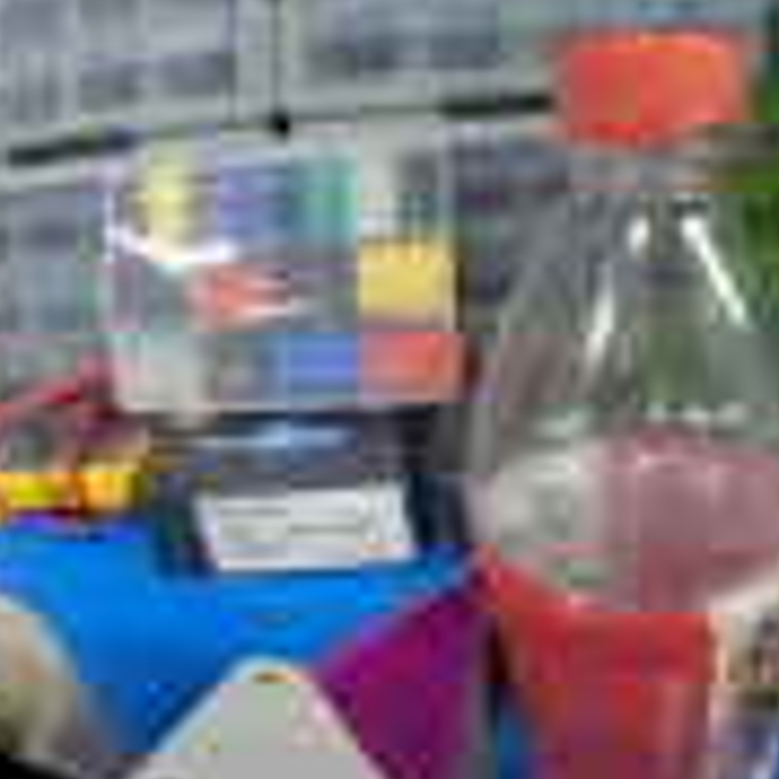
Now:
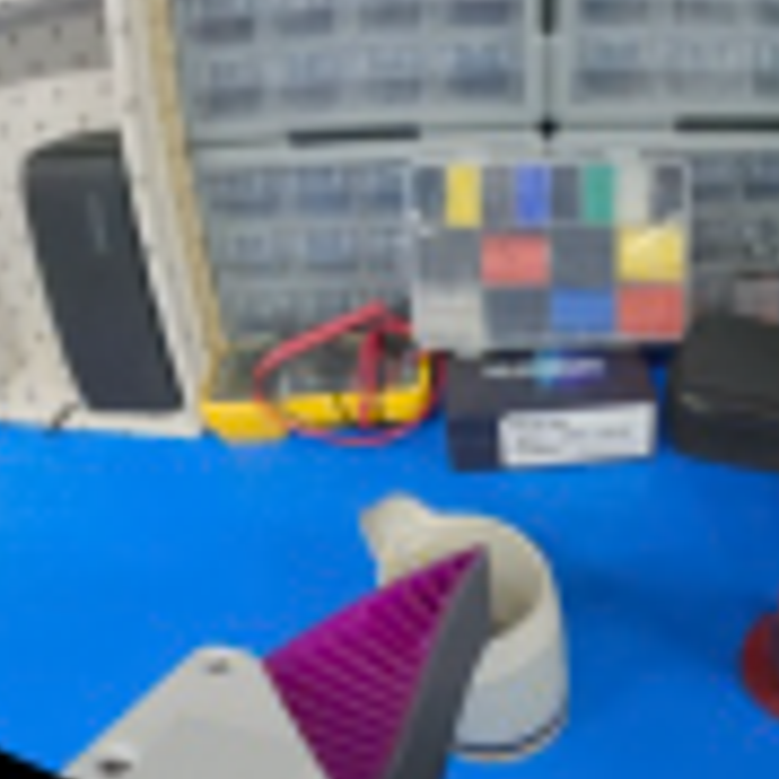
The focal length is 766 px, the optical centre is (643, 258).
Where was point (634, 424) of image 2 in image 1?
[378, 514]
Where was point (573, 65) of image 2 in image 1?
[304, 38]
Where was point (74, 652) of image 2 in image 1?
out of view
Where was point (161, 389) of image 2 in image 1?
out of view
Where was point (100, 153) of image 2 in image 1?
out of view
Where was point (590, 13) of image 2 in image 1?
out of view
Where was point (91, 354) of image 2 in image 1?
out of view
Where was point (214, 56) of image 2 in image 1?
out of view
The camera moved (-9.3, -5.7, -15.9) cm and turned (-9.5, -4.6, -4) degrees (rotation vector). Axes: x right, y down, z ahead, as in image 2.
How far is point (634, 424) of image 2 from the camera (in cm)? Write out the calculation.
Match in image 1: (378, 514)
Lens distortion: too large to triangulate
Depth: about 50.1 cm
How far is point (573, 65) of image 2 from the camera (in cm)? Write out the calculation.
Match in image 1: (304, 38)
Lens distortion: too large to triangulate
Depth: about 51.8 cm
